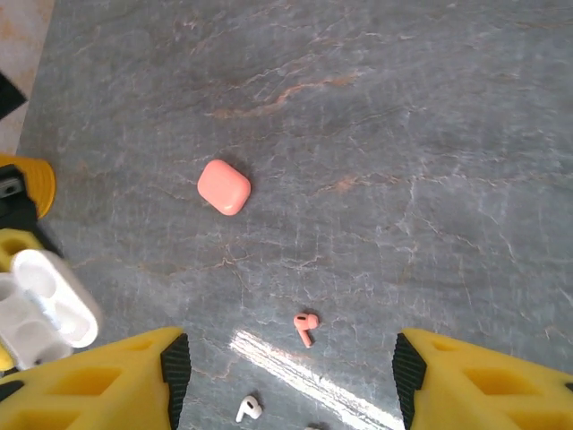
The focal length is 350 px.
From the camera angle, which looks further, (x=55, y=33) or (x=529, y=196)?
(x=55, y=33)

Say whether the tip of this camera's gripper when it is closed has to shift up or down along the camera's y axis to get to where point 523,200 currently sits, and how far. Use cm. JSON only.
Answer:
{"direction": "up", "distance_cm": 4.4}

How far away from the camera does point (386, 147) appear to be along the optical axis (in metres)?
0.312

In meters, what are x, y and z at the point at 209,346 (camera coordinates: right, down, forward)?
(-0.088, 0.146, 0.380)

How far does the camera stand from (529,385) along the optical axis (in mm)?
63

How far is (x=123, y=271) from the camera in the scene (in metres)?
0.442

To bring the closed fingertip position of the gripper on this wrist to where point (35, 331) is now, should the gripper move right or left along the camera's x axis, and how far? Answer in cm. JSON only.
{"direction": "left", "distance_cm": 12.9}

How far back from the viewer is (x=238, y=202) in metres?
0.357

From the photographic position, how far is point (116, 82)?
1.540ft

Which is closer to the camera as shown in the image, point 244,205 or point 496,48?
point 496,48

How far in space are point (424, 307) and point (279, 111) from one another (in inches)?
9.11

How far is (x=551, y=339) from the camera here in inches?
9.98

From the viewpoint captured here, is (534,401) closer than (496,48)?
Yes

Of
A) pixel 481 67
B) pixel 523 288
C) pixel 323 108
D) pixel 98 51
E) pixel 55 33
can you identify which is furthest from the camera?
pixel 55 33

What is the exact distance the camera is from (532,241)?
0.262m

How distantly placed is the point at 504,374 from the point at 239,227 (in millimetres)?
319

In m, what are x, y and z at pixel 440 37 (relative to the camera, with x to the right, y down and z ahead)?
(0.130, -0.150, 0.298)

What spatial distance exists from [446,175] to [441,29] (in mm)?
127

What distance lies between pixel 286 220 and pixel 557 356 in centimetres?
24.1

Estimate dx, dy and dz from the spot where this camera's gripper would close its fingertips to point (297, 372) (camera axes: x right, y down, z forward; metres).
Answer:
(0.007, 0.119, 0.242)

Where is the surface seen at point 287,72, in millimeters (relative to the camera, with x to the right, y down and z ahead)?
(-2, -144, 359)

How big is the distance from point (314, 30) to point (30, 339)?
33.9 cm

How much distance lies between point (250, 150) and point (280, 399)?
25.4 centimetres

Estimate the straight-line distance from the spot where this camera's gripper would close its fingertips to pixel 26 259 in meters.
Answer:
0.164

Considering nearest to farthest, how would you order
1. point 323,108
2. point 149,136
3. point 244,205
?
point 323,108
point 244,205
point 149,136

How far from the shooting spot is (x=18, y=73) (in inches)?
23.48

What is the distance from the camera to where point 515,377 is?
67 millimetres
